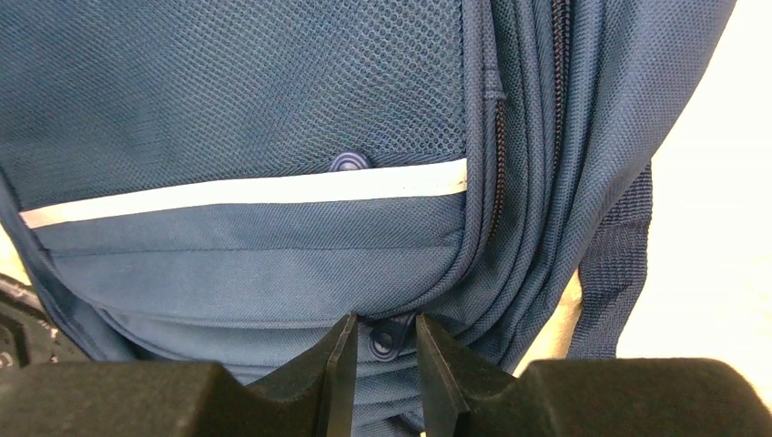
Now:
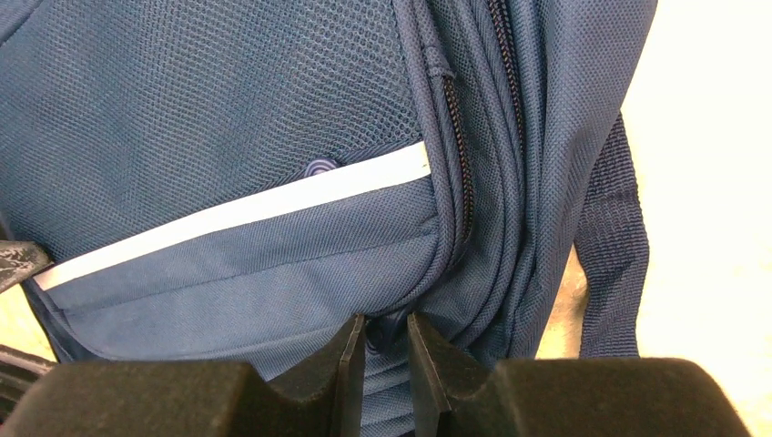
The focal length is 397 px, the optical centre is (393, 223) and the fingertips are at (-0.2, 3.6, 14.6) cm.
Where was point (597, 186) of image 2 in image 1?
[614, 213]
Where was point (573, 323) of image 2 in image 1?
[562, 330]
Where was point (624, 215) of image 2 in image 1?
[630, 242]
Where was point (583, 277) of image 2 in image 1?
[580, 291]
